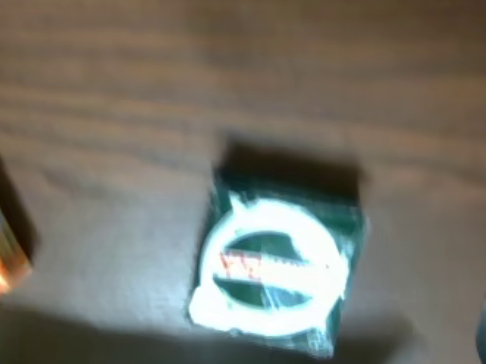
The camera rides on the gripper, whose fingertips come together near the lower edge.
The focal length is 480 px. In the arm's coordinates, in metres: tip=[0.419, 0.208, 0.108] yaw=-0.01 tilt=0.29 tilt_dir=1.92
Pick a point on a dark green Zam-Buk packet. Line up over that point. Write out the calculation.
Dark green Zam-Buk packet: at (285, 237)
Spot straight below the gripper: (245, 230)
Error right in the image ≈ 0.015 m
Error up in the image ≈ -0.002 m
Image right, in the arm's axes = (cos(yaw), sin(yaw)) = (cos(-0.01), sin(-0.01)) = (1.000, -0.010)
Image up, in the arm's axes = (-sin(yaw), cos(yaw)) = (0.010, 1.000)
Move = error right × image right + error up × image up = 0.015 × (1.000, -0.010) + (-0.002) × (0.010, 1.000) = (0.015, -0.002) m
Target = tip + move = (0.419, 0.208) + (0.015, -0.002) = (0.434, 0.206) m
Distance to move = √(0.015² + (-0.002)²) = 0.015 m
Lined up before the move (within 0.02 m)? 0.015 < 0.02, so yes
